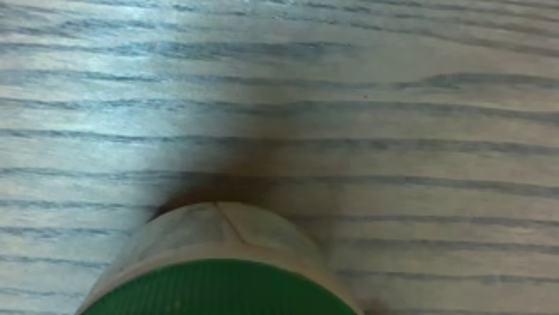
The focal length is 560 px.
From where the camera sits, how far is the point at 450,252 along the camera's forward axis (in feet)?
0.572

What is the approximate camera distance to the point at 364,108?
16.4cm

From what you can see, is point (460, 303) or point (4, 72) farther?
point (460, 303)

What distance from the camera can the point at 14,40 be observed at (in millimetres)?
153

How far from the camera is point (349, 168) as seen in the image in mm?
167

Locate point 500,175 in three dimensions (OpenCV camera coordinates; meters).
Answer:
(0.066, 0.006, 0.171)

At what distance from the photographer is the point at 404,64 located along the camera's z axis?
0.535 feet

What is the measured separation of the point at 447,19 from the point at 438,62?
1.2 centimetres

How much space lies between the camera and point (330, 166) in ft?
0.546

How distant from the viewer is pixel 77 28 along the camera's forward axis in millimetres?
154

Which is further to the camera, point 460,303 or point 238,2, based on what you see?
point 460,303

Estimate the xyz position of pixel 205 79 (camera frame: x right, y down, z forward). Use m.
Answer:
(-0.021, -0.022, 0.159)

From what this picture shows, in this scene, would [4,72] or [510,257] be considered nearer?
[4,72]

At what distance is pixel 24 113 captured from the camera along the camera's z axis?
15.6 centimetres

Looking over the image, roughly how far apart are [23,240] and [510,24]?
15.6 cm

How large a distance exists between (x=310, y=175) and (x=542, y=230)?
74mm

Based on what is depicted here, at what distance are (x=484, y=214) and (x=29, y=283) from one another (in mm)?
142

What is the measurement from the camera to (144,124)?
16.0cm

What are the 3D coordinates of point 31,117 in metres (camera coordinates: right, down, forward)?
(-0.072, -0.012, 0.157)

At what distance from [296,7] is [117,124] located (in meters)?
0.061

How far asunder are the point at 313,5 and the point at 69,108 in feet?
0.247
